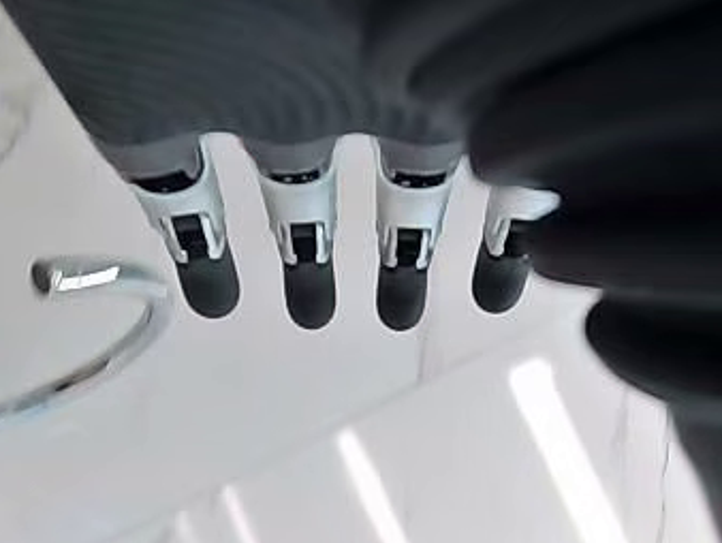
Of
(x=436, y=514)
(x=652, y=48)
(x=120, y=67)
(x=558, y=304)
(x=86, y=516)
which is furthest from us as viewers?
(x=558, y=304)

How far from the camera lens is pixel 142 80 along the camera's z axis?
0.089m

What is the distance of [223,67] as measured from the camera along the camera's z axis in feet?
0.277

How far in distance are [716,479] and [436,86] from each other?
0.080 metres

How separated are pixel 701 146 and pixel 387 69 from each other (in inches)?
1.37

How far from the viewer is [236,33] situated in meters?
0.077

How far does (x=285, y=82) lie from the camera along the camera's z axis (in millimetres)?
87

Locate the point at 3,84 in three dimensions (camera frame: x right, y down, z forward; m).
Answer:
(-0.328, -0.171, 0.640)

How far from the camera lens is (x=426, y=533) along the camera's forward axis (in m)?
0.661

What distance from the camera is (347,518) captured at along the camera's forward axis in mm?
650

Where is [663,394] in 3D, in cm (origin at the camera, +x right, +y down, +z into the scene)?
(4.2, 1.7, 8.7)

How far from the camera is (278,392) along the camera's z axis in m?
0.655

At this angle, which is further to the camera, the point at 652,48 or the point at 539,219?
the point at 539,219

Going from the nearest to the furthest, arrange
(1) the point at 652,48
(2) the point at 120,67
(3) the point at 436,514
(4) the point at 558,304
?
1. (1) the point at 652,48
2. (2) the point at 120,67
3. (3) the point at 436,514
4. (4) the point at 558,304

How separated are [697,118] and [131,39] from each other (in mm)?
64

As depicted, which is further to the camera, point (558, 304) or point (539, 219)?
point (558, 304)

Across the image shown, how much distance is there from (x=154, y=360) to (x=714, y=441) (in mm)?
586

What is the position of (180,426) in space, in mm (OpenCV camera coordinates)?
(-168, 147, 613)

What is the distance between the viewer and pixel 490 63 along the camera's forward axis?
0.068 meters

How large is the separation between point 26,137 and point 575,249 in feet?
2.151

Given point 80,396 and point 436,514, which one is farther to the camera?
point 436,514

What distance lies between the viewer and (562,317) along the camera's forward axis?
819mm
